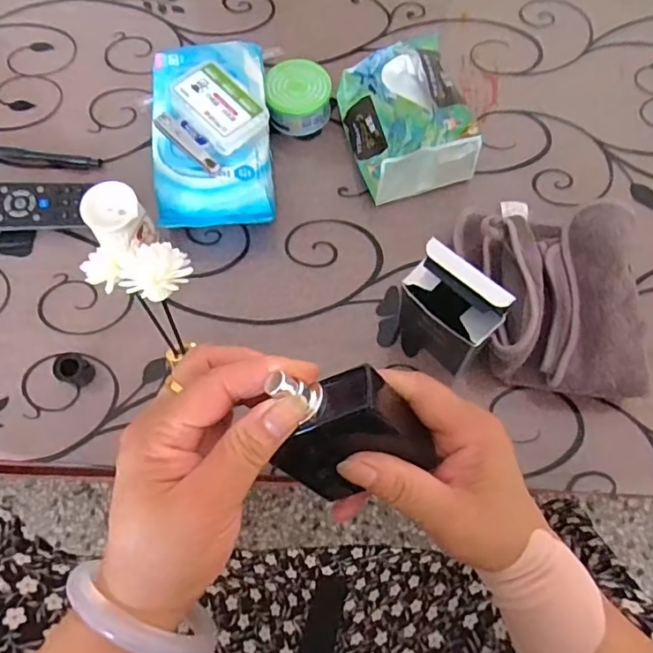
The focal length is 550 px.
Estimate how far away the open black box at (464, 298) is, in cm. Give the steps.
Edge pixels: (473, 266), (408, 356)
True size ~ 8.6 cm
Apparent size = sqrt((473 - 408)**2 + (356 - 266)**2) = 111 px
Distance from the camera = focal length * true size / apparent size = 550 * 8.6 / 111 = 42.6 cm
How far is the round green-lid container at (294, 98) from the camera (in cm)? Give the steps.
Edge pixels: (299, 58), (299, 138)
True size ~ 8.2 cm
Apparent size = 138 - 58 = 80 px
Distance from the camera = focal length * true size / apparent size = 550 * 8.2 / 80 = 56.4 cm
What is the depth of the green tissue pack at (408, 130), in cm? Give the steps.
Edge pixels: (383, 48), (433, 189)
True size ~ 14.2 cm
Apparent size = sqrt((433 - 383)**2 + (189 - 48)**2) = 150 px
Distance from the camera = focal length * true size / apparent size = 550 * 14.2 / 150 = 52.1 cm
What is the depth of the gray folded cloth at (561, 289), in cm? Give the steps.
Edge pixels: (597, 201), (596, 397)
True size ~ 16.5 cm
Apparent size = sqrt((597 - 596)**2 + (397 - 201)**2) = 196 px
Distance from the camera = focal length * true size / apparent size = 550 * 16.5 / 196 = 46.3 cm
